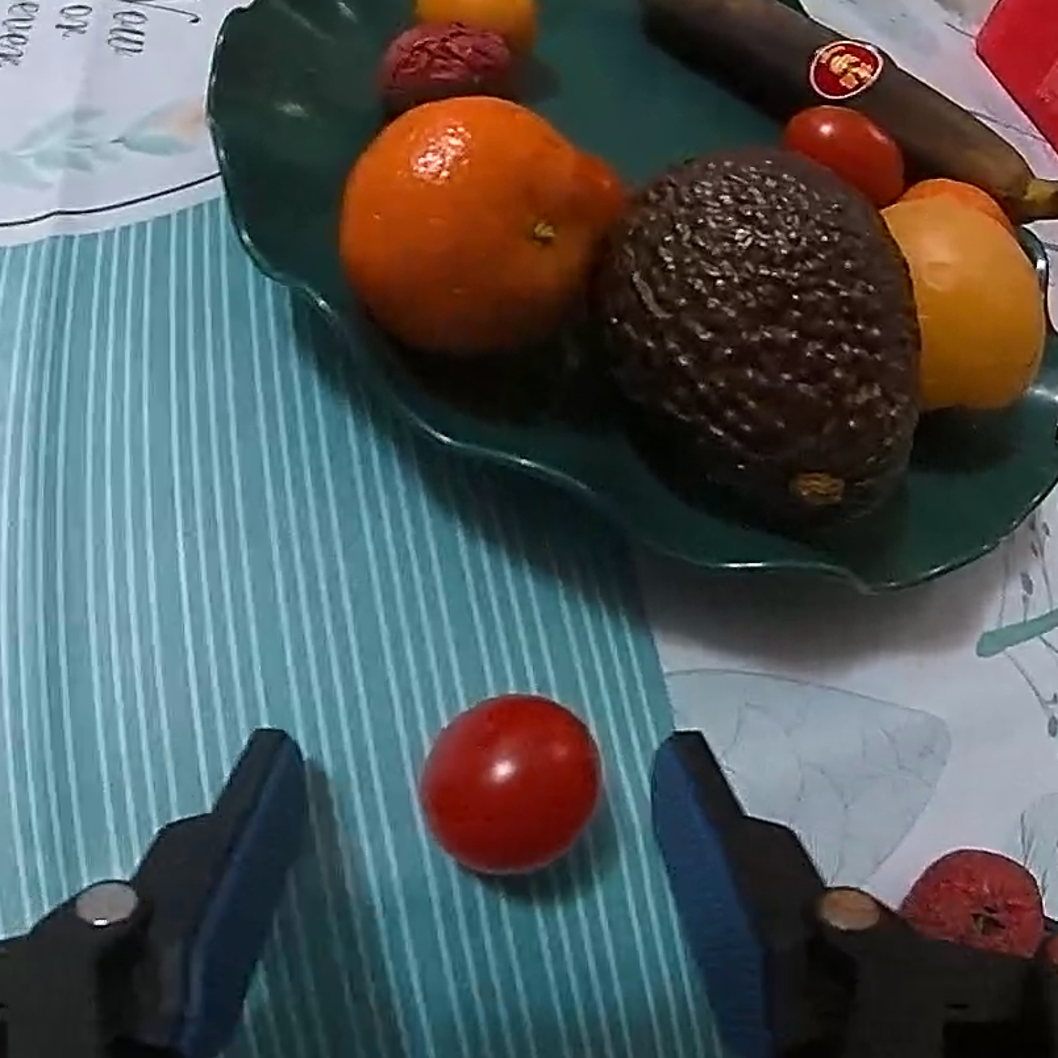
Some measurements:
(1) Which is narrower in reality: the bigger orange at (474, 223) or the tomato at (511, 774)?
A: the bigger orange B: the tomato
Solution: B
(2) State whether the bigger orange at (474, 223) lies to the right or left of the green plate at (291, 86) as seen in the image.
A: left B: right
Solution: B
(3) right or left: where does the tomato at (511, 774) have to go to get to the wrinkled dark red fruit at (979, 899)?
A: right B: left
Solution: A
(4) With respect to the green plate at (291, 86), where is the tomato at (511, 774) in depth from the camera: closer or farther?
A: closer B: farther
Solution: A
(5) Ignoring horizontal offset, is the wrinkled dark red fruit at (979, 899) down or up from the green plate at (291, 86) in the frame?
A: down B: up
Solution: A
(6) To land on the tomato at (511, 774), should the bigger orange at (474, 223) move up or down on screen?
A: down B: up
Solution: A
